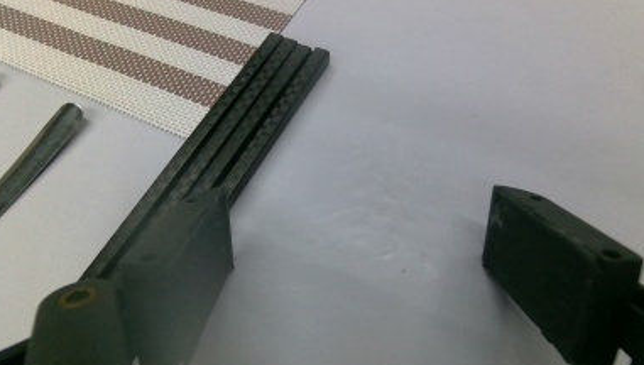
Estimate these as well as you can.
Taking depth into account, the surface at (x=442, y=320) and the pale blue table at (x=440, y=112) are seven centimetres apart.
As far as I can tell, the pale blue table at (x=440, y=112) is thirteen centimetres from the camera.
The Euclidean distance from the surface at (x=360, y=107) to the surface at (x=475, y=289) measures seven centimetres.
The distance between the lens and the surface at (x=475, y=289) is ten centimetres.
The depth of the surface at (x=442, y=320) is nine centimetres.
Straight-line distance, the surface at (x=609, y=73) to the surface at (x=332, y=146): eleven centimetres.
As far as I can tell, the surface at (x=32, y=146) is twelve centimetres from the camera.
